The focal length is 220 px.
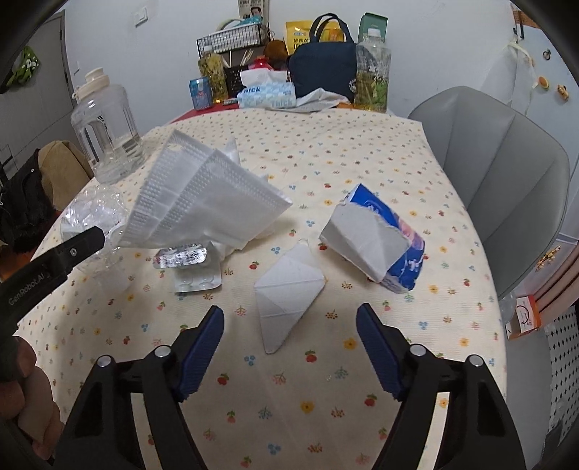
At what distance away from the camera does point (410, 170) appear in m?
0.257

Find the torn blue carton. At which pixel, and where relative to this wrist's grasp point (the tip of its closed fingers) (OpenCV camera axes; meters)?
(376,237), offset (0.046, -0.042, -0.016)

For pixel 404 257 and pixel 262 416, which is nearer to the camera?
pixel 262 416

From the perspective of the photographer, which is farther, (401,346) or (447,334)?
(447,334)

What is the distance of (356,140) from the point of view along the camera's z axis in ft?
1.048

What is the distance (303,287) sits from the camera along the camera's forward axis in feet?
0.468

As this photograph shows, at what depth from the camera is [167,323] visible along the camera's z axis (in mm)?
139

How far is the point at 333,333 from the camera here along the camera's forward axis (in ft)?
0.433

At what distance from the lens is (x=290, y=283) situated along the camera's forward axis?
5.71 inches

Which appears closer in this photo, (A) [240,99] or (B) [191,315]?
(B) [191,315]

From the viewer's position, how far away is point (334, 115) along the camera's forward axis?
401 millimetres

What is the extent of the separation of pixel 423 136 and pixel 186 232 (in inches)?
18.96

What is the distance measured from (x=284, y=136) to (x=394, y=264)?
0.290m

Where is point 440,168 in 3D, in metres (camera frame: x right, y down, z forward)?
(0.237, -0.125, 0.272)

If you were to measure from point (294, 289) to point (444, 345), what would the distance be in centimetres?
11.5

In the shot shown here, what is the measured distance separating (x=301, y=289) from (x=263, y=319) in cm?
3.1

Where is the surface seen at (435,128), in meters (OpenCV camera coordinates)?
(0.373, -0.303, 0.413)

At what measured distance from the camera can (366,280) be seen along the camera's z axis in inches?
6.12
